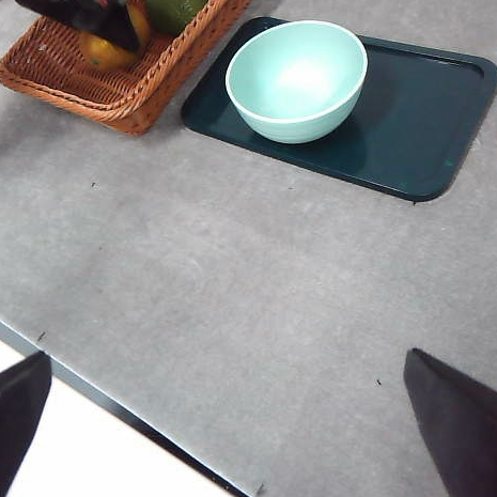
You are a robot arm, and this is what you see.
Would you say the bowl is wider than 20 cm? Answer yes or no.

no

